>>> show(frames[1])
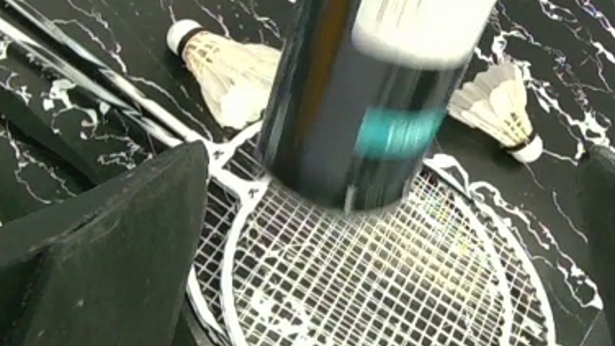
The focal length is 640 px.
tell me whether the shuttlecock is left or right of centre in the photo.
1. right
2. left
1. right
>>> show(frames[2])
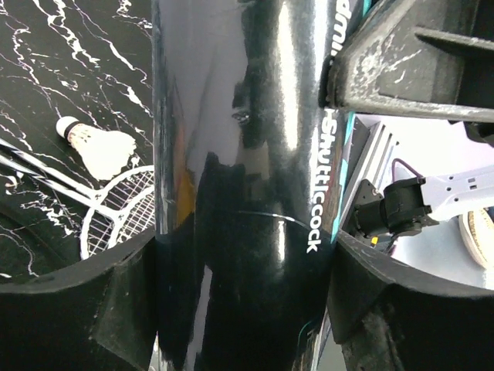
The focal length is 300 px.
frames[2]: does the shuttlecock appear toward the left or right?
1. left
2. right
1. left
